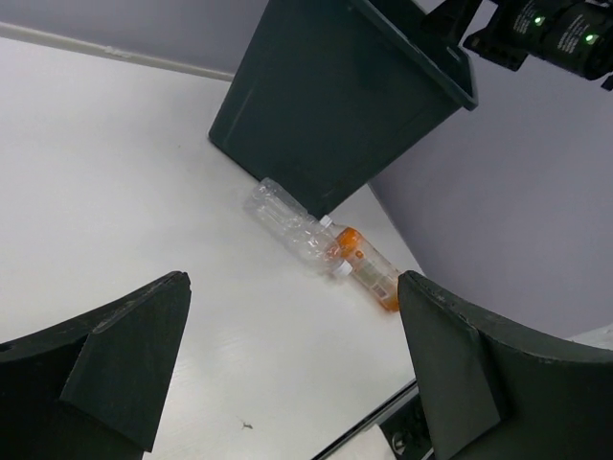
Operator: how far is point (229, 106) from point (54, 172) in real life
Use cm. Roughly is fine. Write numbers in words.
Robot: twenty-seven centimetres
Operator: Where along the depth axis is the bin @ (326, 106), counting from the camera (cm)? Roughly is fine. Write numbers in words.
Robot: fifty-four centimetres
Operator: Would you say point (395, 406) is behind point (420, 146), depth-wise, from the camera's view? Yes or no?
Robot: no
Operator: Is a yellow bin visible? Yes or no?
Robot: no
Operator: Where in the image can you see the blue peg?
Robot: not in view
